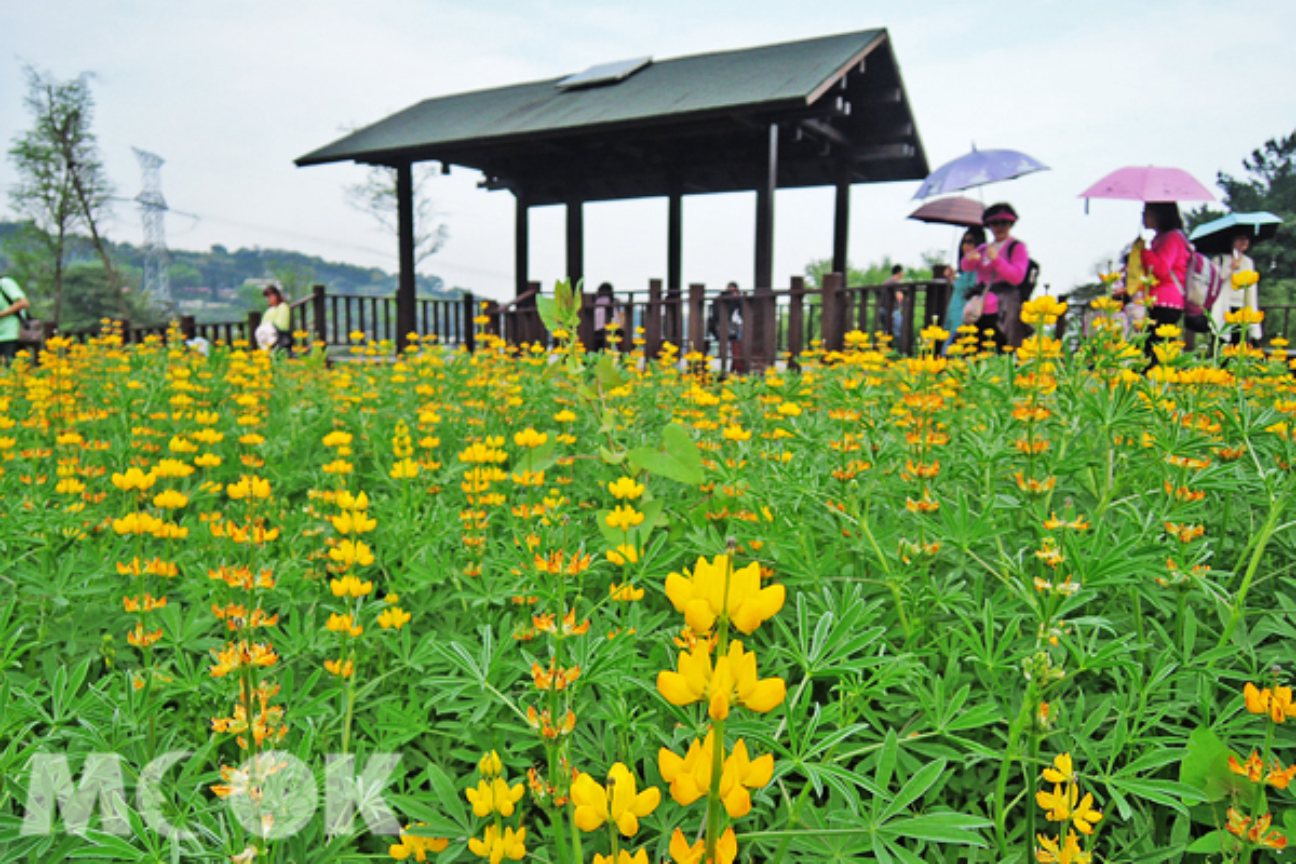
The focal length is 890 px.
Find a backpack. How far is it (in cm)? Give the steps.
Location: (1199, 281)
Opposite edges: (1182, 232), (1202, 314)
Span in the image = √((1202 - 1182)² + (314 - 232)²) = 84 px
Physical span ≈ 46.0 cm
Depth = focal length · physical span / span in the image = 890 · 46.0 / 84 = 487.4 cm
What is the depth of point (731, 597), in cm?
140.6
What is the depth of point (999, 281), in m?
5.60
